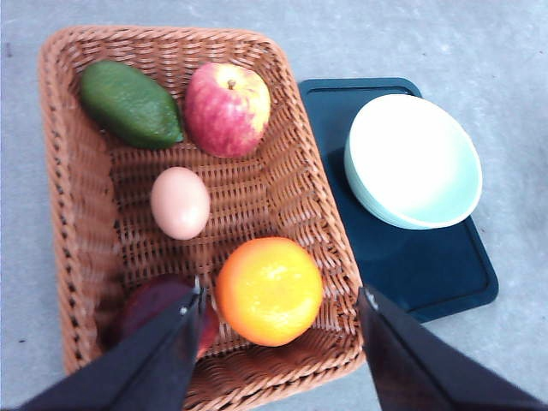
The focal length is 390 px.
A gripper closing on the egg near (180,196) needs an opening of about 4.3 cm.
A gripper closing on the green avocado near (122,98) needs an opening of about 5.2 cm.
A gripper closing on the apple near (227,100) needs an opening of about 6.6 cm.
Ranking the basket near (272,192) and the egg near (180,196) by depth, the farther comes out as the basket.
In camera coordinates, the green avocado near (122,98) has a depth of 29.1 cm.
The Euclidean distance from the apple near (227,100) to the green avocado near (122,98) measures 7.7 cm.
